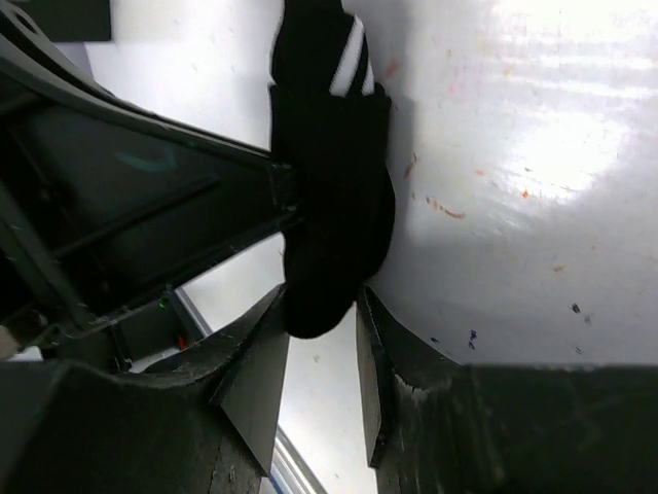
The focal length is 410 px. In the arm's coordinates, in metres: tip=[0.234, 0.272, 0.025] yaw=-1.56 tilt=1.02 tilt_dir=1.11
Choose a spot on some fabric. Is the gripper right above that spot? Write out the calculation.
Fabric: at (330, 107)
Where the gripper would land: (322, 295)
Gap right in the picture: about 0.011 m
Gap up in the picture: about 0.068 m
Picture right, in the arm's axes = (cos(yaw), sin(yaw)) = (cos(-1.56), sin(-1.56)) = (0.011, -1.000)
Picture up, in the arm's axes = (-sin(yaw), cos(yaw)) = (1.000, 0.011)
Move = gap right * picture right + gap up * picture up = 0.011 * (0.011, -1.000) + 0.068 * (1.000, 0.011) = (0.068, -0.010) m
Target = tip + move = (0.234, 0.272) + (0.068, -0.010) = (0.302, 0.262) m
Distance to move = sqrt(0.068^2 + (-0.010)^2) = 0.069 m
Lined up (within 0.02 m)? 0.069 >= 0.02, so no
